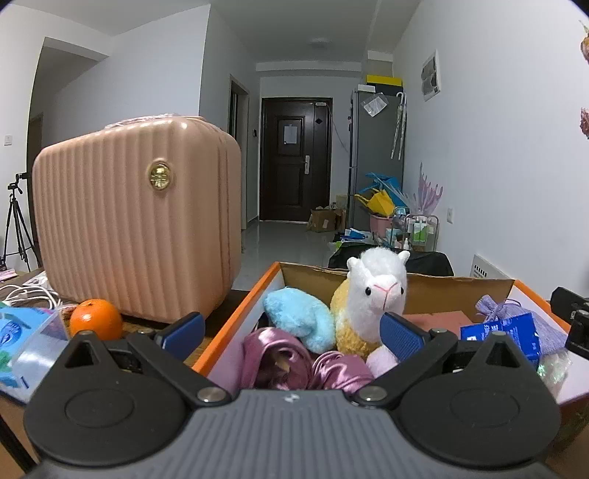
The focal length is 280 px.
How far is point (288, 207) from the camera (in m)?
4.662
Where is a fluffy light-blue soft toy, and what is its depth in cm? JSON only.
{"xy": [300, 318], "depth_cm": 24.3}
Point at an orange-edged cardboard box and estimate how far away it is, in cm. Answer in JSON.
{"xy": [237, 315], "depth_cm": 20.9}
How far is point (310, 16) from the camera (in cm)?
226.4
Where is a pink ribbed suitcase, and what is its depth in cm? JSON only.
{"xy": [136, 221], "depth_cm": 25.3}
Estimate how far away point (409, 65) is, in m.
2.117
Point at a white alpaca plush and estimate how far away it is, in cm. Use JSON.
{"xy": [376, 291], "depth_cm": 19.7}
